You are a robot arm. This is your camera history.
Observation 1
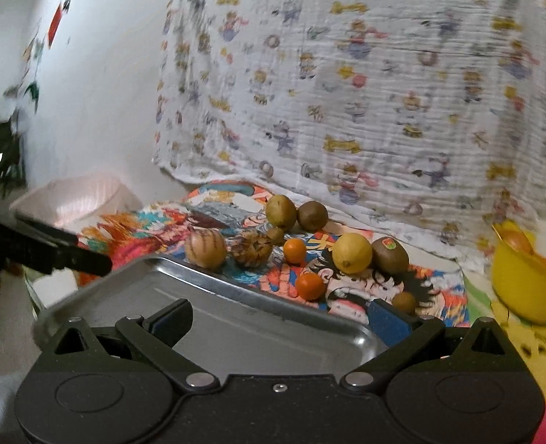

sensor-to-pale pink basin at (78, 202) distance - 101.9 cm
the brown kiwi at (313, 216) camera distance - 46.9 cm
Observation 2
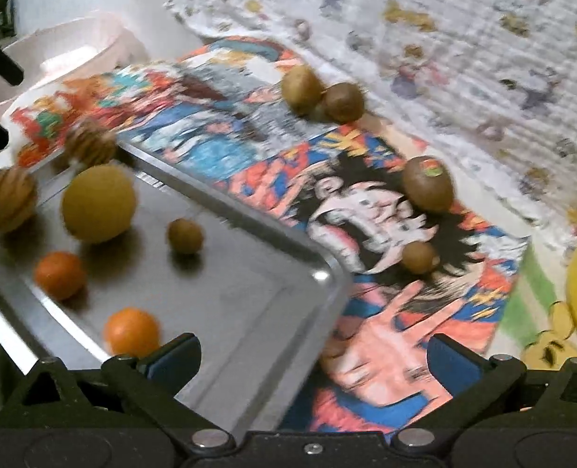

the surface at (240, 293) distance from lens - 24.2 cm
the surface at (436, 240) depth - 31.9 cm
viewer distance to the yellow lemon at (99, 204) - 21.8 cm
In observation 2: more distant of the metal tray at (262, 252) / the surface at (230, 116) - the surface at (230, 116)
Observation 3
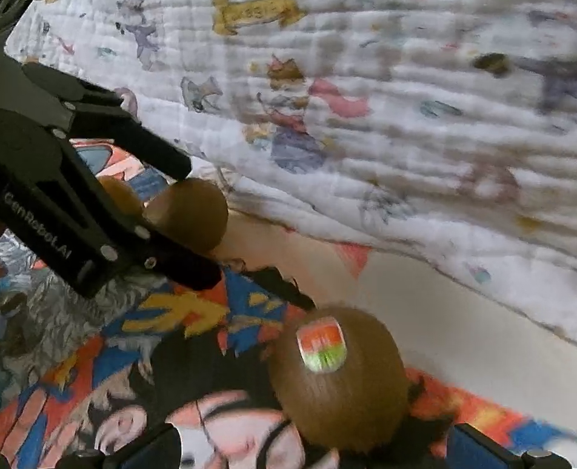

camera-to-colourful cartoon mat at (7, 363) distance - 22.5 cm
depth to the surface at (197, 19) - 30.0 cm
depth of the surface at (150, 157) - 27.7 cm
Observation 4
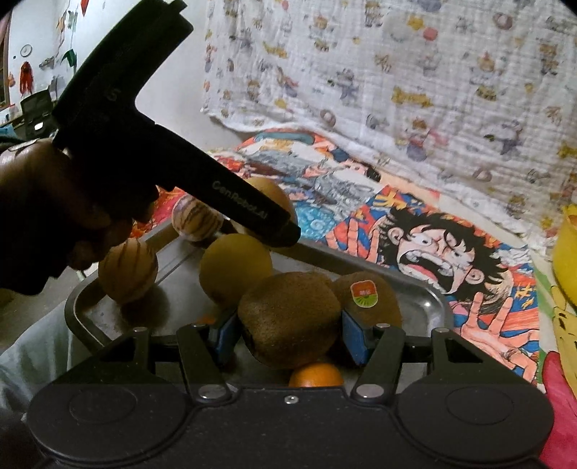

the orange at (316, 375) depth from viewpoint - 13.3 cm
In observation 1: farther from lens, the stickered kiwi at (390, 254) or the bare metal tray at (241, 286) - the stickered kiwi
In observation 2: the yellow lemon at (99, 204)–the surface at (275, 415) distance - 17.8 cm
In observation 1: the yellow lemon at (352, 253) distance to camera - 34.7 cm
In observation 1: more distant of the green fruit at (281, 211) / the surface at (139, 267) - the green fruit at (281, 211)
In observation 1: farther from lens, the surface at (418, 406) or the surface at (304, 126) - the surface at (304, 126)
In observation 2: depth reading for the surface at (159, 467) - 4.4 cm
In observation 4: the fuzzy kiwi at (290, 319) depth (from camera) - 12.8 cm
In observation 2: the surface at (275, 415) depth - 17.4 cm
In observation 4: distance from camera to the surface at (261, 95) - 55.9 cm
